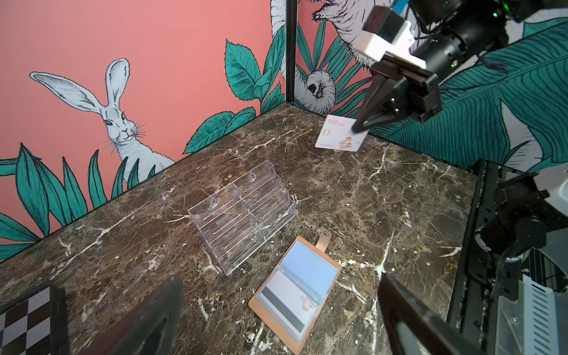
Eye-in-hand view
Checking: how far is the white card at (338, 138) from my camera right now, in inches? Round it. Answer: about 13 inches
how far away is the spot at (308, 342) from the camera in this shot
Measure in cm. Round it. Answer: about 31 centimeters
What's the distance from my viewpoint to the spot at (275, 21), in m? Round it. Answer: about 0.74 meters
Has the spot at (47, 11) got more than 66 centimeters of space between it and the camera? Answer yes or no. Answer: no
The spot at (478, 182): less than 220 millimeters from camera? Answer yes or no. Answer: no
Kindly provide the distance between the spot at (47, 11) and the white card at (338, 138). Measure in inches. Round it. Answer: about 22 inches
